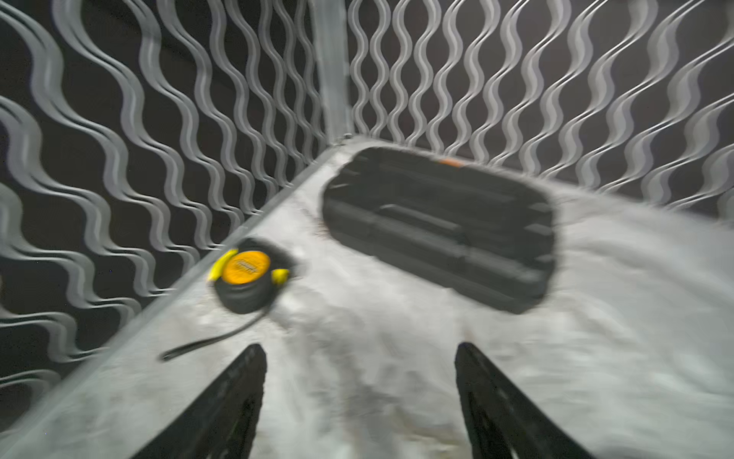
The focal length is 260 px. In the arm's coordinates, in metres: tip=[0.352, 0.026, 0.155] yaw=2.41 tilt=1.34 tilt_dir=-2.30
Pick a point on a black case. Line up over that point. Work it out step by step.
Black case: pixel (460, 225)
Going straight down, the gripper lands at: (363, 450)
Offset right in the image: about 0.097 m
Offset up in the image: about 0.151 m
Image right, in the arm's axes = (cos(yaw), sin(yaw)) = (cos(2.41), sin(2.41)) = (-0.744, 0.668)
Image up, in the arm's axes = (-sin(yaw), cos(yaw)) = (-0.668, -0.744)
Move = offset right * image right + offset up * image up = 0.097 * (-0.744, 0.668) + 0.151 * (-0.668, -0.744) = (-0.173, -0.048) m
New position = tip + move = (0.352, 0.026) + (-0.173, -0.048) = (0.179, -0.022) m
Length of the move = sqrt((-0.173)^2 + (-0.048)^2) = 0.180 m
Lined up already (within 0.02 m)? 0.180 >= 0.02, so no
